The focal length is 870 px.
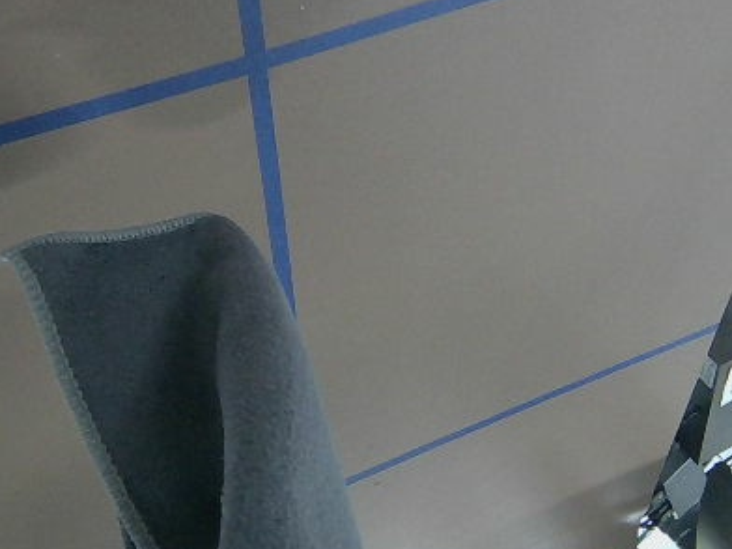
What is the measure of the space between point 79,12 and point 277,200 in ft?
0.500

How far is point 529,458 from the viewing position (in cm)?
81.2

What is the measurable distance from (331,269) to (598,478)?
0.523 m

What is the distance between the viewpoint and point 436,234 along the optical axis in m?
0.541

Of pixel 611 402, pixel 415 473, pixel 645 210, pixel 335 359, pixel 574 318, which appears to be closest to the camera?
pixel 335 359

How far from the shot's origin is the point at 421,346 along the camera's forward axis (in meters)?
0.614

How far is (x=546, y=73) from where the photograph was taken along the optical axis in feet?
1.614

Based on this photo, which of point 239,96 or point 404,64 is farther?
point 404,64

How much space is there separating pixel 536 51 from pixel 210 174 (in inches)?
7.54

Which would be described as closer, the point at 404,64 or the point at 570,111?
the point at 404,64

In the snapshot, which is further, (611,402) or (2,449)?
(611,402)

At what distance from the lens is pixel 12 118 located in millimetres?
360

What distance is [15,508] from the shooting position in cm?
53.0

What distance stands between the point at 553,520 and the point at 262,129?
25.86 inches

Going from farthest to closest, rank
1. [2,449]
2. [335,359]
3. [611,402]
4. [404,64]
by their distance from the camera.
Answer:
[611,402] → [335,359] → [2,449] → [404,64]

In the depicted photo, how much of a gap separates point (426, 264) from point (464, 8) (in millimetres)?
176

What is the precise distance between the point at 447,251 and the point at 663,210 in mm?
185

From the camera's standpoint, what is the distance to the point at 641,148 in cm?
57.7

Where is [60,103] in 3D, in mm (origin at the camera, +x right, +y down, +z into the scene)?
(-132, -74, 366)

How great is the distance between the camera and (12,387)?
461 millimetres

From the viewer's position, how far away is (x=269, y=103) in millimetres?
417

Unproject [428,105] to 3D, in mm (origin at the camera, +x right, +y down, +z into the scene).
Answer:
(33, -91, 466)

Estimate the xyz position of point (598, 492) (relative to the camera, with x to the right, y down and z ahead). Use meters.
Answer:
(0.244, 0.229, 0.942)
